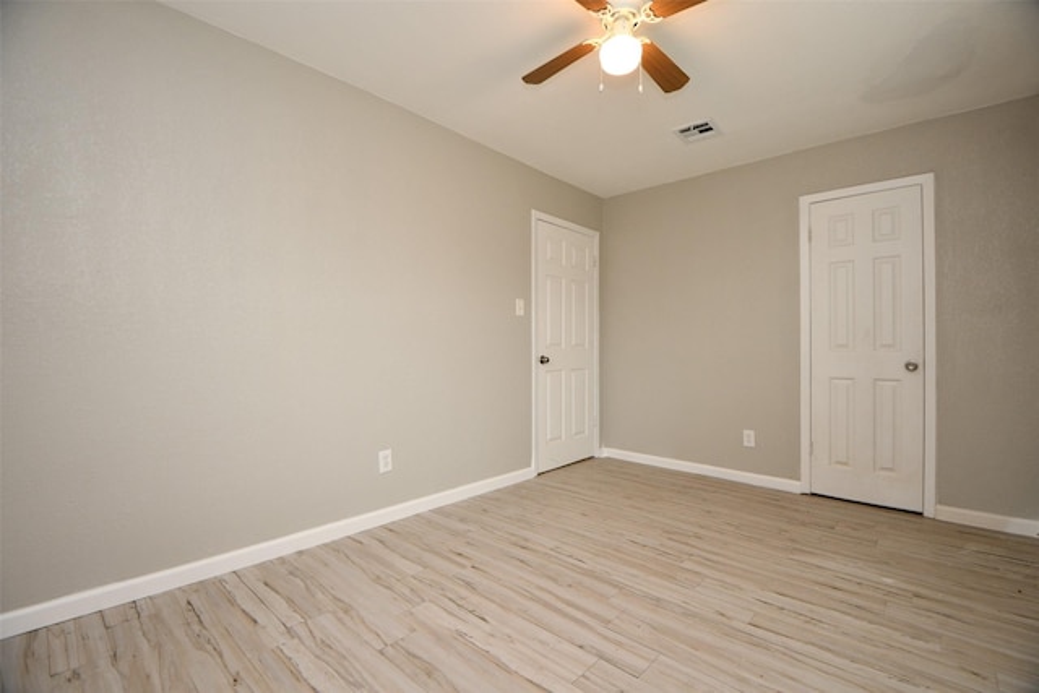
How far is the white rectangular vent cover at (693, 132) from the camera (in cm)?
309.3
